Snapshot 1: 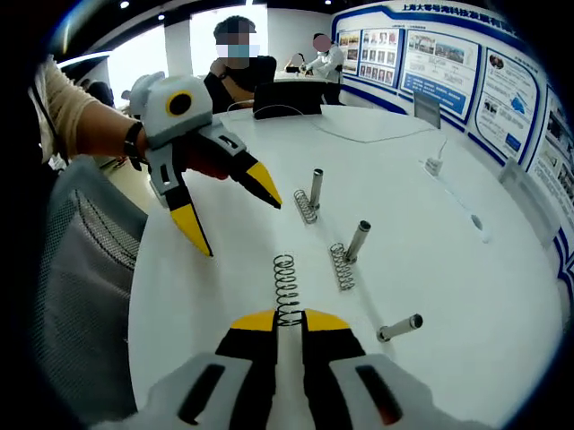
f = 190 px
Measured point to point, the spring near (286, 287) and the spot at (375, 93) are 338.5 centimeters apart.
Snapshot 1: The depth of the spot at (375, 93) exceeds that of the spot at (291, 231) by 213.4 centimeters.
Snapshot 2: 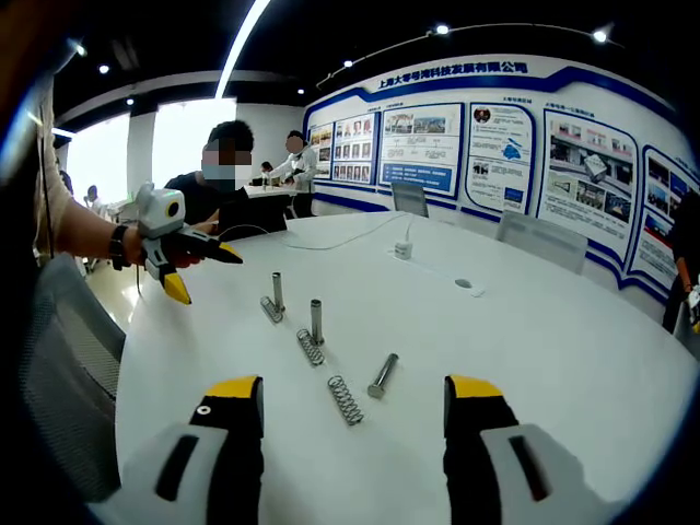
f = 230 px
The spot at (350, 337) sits 27.7 centimeters from the camera.
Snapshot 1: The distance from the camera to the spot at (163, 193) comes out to 13.9 centimeters.
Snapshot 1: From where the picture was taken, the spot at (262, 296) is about 17.2 centimeters away.
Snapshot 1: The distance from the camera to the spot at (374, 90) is 234.6 centimeters.
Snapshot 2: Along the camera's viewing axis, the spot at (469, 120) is 167.3 centimeters out.
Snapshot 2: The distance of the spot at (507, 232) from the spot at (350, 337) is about 89.6 centimeters.
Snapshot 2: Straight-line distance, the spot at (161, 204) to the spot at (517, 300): 62.8 centimeters.
